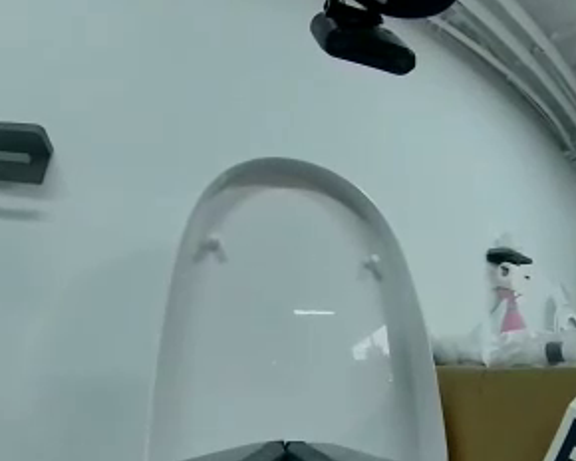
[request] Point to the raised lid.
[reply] (x=285, y=312)
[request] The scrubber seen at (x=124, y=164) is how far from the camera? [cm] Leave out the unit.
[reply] Not in this picture.
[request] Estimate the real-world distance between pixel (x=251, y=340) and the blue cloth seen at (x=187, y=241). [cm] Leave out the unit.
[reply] Not in view.
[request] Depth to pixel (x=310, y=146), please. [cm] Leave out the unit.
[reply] 99
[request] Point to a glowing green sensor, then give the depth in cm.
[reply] Can't see any glowing green sensor.
